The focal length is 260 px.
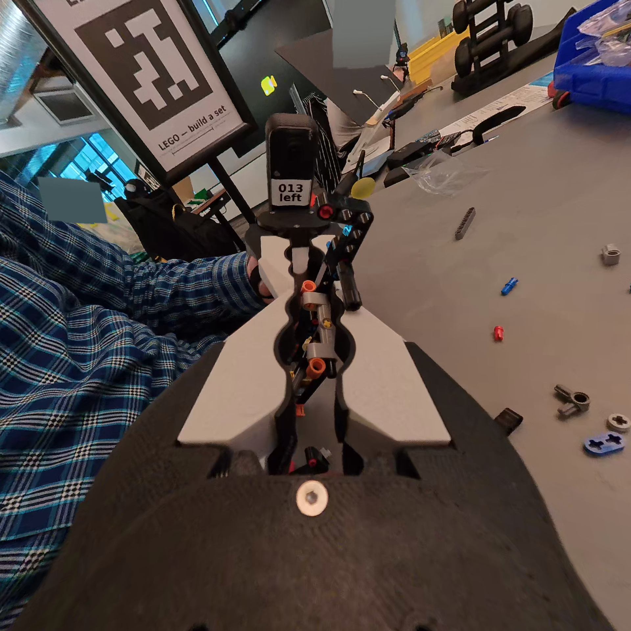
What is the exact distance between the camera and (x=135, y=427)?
0.065 m

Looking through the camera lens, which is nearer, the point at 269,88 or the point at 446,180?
the point at 446,180

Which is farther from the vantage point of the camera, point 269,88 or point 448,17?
point 269,88

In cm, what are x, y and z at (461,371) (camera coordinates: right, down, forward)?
(10.4, 4.0, 18.8)

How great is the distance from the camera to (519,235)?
0.844ft

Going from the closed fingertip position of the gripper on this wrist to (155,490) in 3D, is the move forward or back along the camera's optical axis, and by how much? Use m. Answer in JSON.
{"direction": "back", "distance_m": 0.099}

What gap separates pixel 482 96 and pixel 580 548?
102.5 centimetres

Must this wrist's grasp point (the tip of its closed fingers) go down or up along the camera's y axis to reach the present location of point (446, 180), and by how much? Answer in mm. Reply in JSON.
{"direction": "up", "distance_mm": 200}

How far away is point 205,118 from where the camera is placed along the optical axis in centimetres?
54.8

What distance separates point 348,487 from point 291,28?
3.994m

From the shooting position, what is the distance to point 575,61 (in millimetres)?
381

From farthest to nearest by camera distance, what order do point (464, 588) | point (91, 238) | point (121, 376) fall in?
point (91, 238) → point (121, 376) → point (464, 588)

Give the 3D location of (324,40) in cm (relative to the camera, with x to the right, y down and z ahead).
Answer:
(2.7, -82.4, 79.4)

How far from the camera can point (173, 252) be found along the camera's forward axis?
4.816 ft

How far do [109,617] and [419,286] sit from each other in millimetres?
284

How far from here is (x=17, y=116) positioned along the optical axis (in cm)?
363.7

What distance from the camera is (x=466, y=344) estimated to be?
0.660 ft

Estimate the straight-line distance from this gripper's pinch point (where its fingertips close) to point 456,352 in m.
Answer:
0.125

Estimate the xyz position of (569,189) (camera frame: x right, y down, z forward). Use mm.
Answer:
(260, -129, 270)

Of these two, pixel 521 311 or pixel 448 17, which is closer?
pixel 521 311

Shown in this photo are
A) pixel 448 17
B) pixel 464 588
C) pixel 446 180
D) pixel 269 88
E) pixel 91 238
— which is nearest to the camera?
pixel 464 588

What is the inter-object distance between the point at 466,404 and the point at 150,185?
2.427 metres

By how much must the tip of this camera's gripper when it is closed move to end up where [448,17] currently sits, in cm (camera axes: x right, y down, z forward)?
(79.4, -176.8, 143.3)

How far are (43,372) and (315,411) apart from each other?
19.6cm

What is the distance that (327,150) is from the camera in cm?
189.9

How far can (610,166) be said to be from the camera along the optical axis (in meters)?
0.265

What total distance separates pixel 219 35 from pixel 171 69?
139.05 inches
